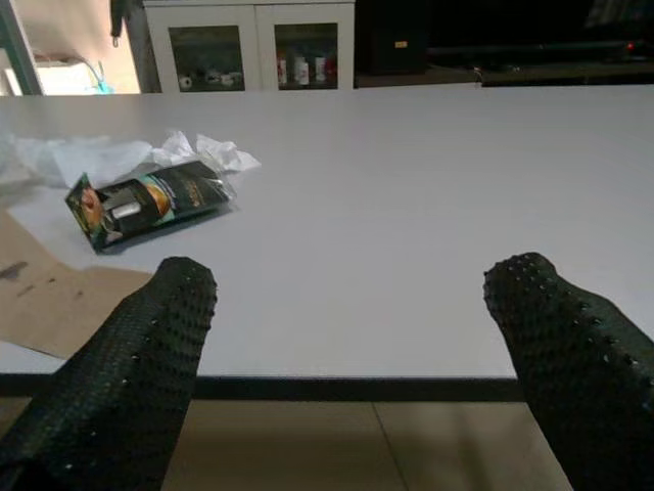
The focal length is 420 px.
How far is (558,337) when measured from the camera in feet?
0.247

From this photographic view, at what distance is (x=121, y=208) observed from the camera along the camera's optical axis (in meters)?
0.258

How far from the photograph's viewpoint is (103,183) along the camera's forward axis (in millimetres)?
353

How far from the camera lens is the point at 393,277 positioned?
22.9 centimetres

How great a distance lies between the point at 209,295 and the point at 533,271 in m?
0.072

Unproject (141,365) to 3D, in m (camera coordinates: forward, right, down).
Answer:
(0.063, -0.028, 0.019)

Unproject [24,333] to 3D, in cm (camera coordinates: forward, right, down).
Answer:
(19.5, -14.3, 4.5)

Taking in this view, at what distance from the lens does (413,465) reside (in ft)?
2.583

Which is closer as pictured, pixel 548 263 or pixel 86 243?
pixel 548 263

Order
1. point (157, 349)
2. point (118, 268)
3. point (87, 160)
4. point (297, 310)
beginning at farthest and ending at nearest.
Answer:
point (87, 160) → point (118, 268) → point (297, 310) → point (157, 349)

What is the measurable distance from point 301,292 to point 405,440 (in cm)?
74.3

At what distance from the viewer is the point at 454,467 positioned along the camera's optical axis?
0.781 meters

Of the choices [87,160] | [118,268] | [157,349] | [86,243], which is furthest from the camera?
[87,160]

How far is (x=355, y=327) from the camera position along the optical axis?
195 millimetres

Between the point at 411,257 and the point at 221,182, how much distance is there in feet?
0.496

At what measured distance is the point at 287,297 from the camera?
217 millimetres

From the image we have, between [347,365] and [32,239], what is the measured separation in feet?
0.686

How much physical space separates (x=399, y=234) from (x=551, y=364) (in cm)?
19.5

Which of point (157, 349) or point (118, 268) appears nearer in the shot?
point (157, 349)

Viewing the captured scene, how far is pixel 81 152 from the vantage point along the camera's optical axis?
1.134 feet

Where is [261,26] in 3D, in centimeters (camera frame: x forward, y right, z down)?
(130.4, -20.3, -68.3)

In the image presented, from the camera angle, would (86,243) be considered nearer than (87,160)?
Yes

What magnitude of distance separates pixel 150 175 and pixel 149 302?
23.9 cm
